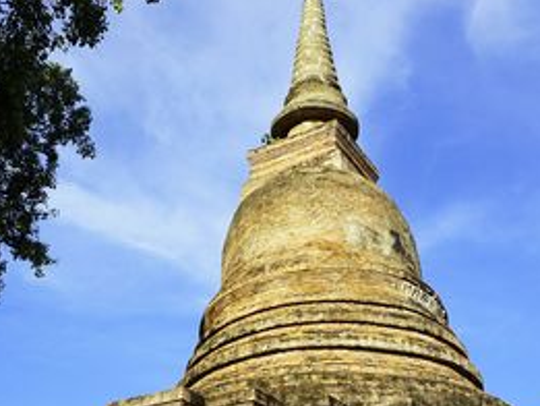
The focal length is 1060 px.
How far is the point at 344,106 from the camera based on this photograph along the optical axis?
70.4 ft

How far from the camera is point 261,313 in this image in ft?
52.9

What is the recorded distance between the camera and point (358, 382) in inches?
577

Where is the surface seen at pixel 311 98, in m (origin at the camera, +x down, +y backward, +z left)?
(-2.08, -21.28, -0.83)

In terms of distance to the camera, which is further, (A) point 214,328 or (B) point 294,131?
(B) point 294,131

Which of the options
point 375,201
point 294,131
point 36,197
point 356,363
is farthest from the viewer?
point 294,131

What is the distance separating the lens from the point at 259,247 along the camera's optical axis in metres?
17.6

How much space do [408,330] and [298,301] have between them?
1.71 metres

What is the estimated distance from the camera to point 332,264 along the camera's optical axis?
1663 cm

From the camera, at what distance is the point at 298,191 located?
17.8 meters

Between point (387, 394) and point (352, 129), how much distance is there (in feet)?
26.7

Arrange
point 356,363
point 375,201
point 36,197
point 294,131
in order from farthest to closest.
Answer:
point 294,131, point 375,201, point 356,363, point 36,197

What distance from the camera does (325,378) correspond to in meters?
14.6

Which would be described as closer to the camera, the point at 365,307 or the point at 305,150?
the point at 365,307

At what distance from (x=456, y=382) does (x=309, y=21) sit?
34.6 ft

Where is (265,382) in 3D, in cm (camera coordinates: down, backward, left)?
(249, -1460, 6)

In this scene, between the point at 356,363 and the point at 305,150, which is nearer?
the point at 356,363

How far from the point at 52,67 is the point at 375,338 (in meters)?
6.26

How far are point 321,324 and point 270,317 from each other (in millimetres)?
852

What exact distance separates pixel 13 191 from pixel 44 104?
3.46ft

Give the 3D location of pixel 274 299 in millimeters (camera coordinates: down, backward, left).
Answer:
(1486, -16274, -65)

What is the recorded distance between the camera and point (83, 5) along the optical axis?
10833 mm

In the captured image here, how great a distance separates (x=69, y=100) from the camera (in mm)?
12654
